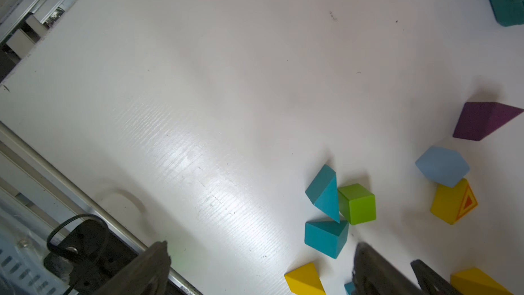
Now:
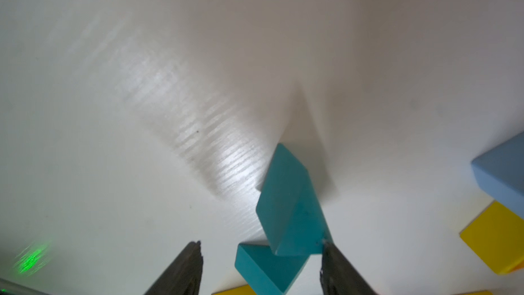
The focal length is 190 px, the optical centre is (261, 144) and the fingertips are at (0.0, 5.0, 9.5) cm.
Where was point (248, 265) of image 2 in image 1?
[314, 233]
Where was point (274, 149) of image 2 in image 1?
[319, 168]
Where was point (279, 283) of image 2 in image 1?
[334, 232]
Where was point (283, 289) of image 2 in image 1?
[338, 234]
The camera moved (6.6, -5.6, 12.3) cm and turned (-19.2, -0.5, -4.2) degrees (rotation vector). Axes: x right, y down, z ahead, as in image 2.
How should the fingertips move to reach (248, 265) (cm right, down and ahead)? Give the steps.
Match in image 1: (314, 233)
Lens distortion: small
Corrected for the turn = (314, 233) rotated by (19.2, 0.5, 4.2) degrees = (307, 167)
Shift in y = 167 - 265 = -98 px
Pixels from centre = 167 - 144 = 23 px
Depth = (focal length * move down - pixels from centre * move ahead) / shift = (190 * (-5.6) - 23 * 12.3) / (-98) = (-1064 - 282.9) / (-98) = -1346.9 / (-98) = 13.7 cm
Right of the camera ≈ -0.9 cm
Down from the camera ≈ 8.1 cm
Offset = (right, down, depth) - fingertips = (-0.9, 8.1, 13.7) - (0.0, 5.0, 9.5) = (-0.9, 3.1, 4.2) cm
Between the fingers? no
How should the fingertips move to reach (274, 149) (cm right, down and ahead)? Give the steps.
Match in image 1: (319, 168)
Lens distortion: small
Corrected for the turn = (319, 168) rotated by (19.2, 0.5, 4.2) degrees = (322, 108)
Shift in x = 322 - 274 = 48 px
Pixels from centre = 322 - 261 = 61 px
Depth = (focal length * move right - pixels from centre * move ahead) / shift = (190 * 6.6 - 61 * 12.3) / 48 = (1254 - 750.3) / 48 = 503.7 / 48 = 10.5 cm
Right of the camera = (x - centre x) * depth / focal length = (274 - 261) * 10.5 / 190 = 0.7 cm
Down from the camera = (y - centre y) * depth / focal length = (149 - 144) * 10.5 / 190 = 0.3 cm
Offset = (right, down, depth) - fingertips = (0.7, 0.3, 10.5) - (0.0, 5.0, 9.5) = (0.7, -4.7, 1.0) cm
Between the fingers? no
